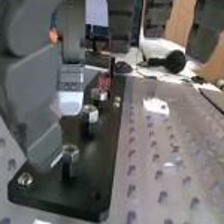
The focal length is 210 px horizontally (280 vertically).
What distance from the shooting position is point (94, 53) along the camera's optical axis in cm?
123.3

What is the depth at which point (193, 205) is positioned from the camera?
0.153m

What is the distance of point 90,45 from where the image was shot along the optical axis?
1373mm

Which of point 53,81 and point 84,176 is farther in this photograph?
point 84,176

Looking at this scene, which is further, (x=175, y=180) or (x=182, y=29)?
(x=182, y=29)

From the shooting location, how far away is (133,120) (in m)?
0.281

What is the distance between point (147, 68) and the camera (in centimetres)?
113.4

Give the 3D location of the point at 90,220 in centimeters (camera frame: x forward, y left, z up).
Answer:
(12.9, 1.4, -5.1)

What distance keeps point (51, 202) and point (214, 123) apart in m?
0.273

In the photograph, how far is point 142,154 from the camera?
20.8 cm

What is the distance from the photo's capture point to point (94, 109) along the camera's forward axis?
8.50 inches

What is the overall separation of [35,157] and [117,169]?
103 millimetres

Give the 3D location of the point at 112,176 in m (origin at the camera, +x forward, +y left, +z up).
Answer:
(0.157, -0.001, -0.037)

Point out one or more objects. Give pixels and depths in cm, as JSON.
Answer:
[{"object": "black plate", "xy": [102, 166], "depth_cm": 16.7}]

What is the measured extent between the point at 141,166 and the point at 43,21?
0.483 ft

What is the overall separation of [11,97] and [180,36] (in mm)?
2708

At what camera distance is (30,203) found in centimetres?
13.1
